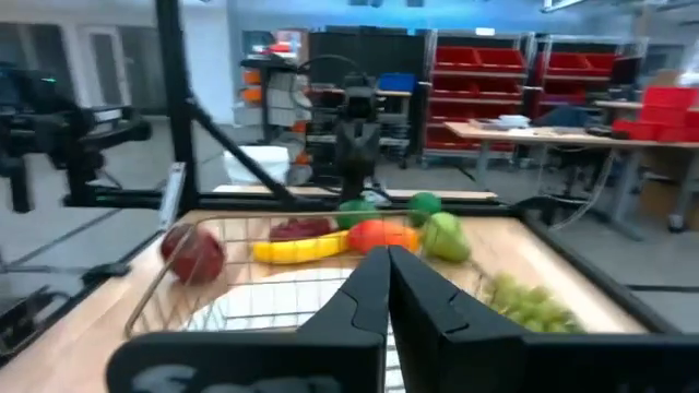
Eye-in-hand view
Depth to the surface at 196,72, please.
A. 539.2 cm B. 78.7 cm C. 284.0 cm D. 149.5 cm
A.
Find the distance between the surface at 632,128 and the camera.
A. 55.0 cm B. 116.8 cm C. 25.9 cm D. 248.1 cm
D.
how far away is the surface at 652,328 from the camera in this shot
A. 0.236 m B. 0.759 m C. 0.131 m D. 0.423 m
D.
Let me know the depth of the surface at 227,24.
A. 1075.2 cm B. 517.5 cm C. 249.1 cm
B.
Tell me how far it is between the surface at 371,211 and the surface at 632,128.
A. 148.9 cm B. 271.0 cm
B.
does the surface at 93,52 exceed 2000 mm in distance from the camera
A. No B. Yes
B.
